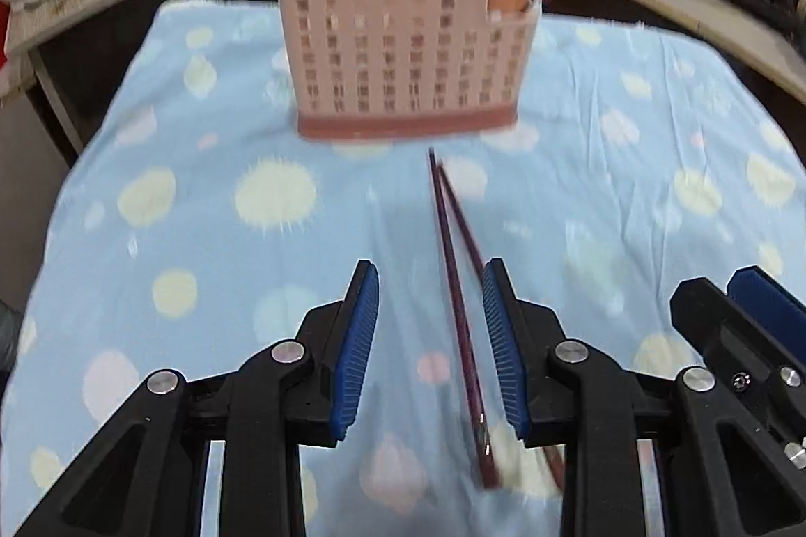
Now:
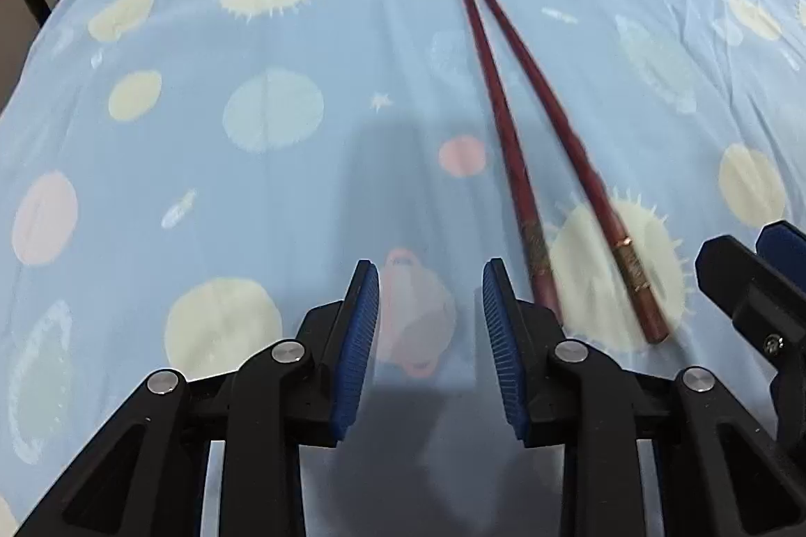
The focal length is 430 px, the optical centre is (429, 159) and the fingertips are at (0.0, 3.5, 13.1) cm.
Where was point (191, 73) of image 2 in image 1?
[222, 280]
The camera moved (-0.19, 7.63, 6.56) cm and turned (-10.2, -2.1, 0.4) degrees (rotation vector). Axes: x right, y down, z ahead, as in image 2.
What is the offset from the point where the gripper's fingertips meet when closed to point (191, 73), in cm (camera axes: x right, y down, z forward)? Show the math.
In image 1: (222, 280)
Lens distortion: too large to triangulate
Depth ≈ 19.0 cm
Right of the camera ≈ -12.0 cm
Down from the camera ≈ -4.3 cm
Offset = (right, down, depth) - fingertips = (-12.0, -4.3, 19.0) - (0.0, 3.5, 13.1) = (-12.0, -7.8, 5.9) cm
Between the fingers? no
